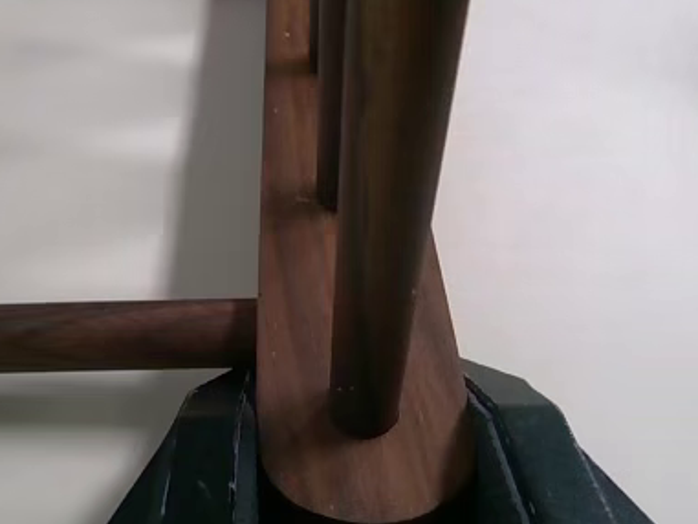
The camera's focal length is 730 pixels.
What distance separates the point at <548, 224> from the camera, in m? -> 0.15
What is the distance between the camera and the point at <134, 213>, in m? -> 0.14
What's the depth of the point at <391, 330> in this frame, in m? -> 0.07
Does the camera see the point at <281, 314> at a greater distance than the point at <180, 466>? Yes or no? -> Yes
